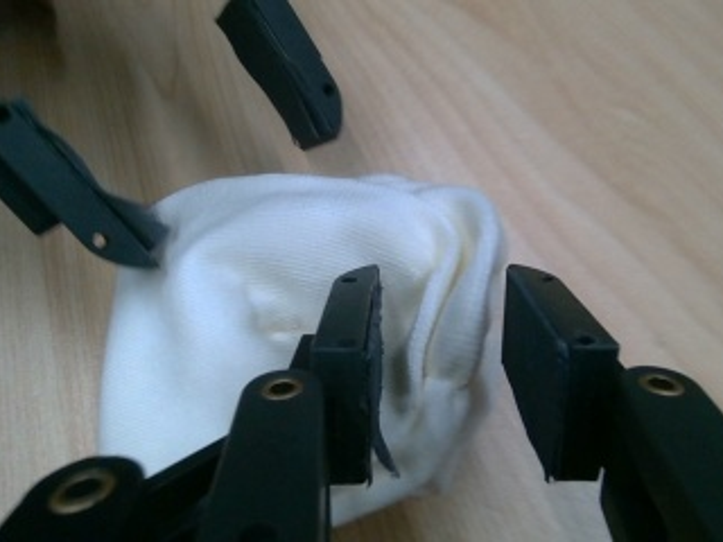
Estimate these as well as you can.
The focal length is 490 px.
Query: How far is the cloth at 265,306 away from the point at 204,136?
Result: 0.091 meters
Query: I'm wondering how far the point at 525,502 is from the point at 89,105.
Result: 0.174 meters
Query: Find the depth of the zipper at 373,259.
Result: I don't see the zipper anywhere in the frame.
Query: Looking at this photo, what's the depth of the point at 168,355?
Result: 0.089 meters
